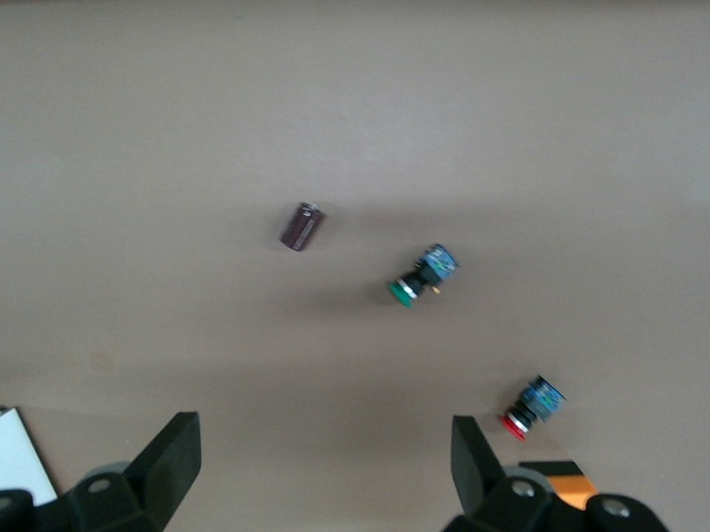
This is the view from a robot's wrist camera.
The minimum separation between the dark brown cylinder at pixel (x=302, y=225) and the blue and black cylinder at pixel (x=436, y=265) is 10.5 centimeters.
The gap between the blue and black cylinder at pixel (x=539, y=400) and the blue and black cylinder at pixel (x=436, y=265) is 17.5 centimeters.
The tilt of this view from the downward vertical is 12°.
